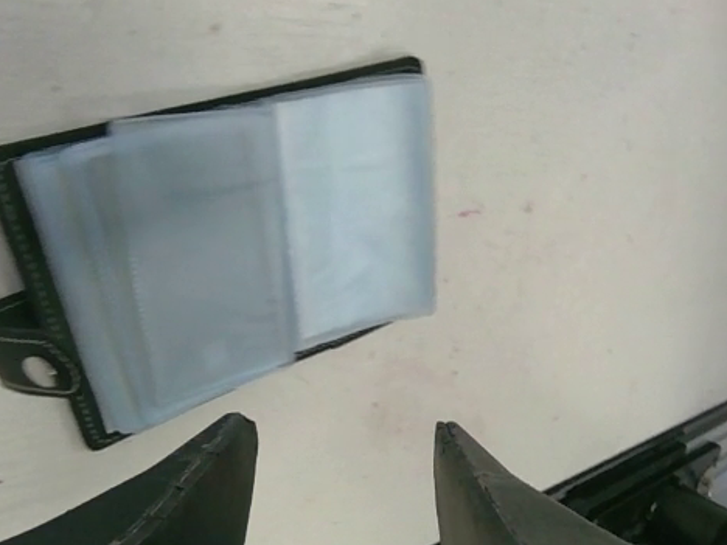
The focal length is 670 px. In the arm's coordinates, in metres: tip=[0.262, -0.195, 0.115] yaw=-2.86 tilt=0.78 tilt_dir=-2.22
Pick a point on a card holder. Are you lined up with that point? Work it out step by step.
Card holder: pixel (22, 328)
Where the gripper would land if it went straight down: (165, 304)
Error right in the picture ≈ -0.043 m
Error up in the picture ≈ 0.001 m
Picture right, in the arm's axes = (cos(yaw), sin(yaw)) = (cos(-2.86), sin(-2.86)) = (-0.961, -0.278)
Picture up, in the arm's axes = (-sin(yaw), cos(yaw)) = (0.278, -0.961)
Move = error right · picture right + error up · picture up = -0.043 · (-0.961, -0.278) + 0.001 · (0.278, -0.961) = (0.042, 0.011) m
Goal = tip + move = (0.262, -0.195) + (0.042, 0.011) = (0.304, -0.184) m
Length of the move = √(0.042² + 0.011²) = 0.043 m
Lined up (within 0.02 m)? 0.043 ≥ 0.02, so no
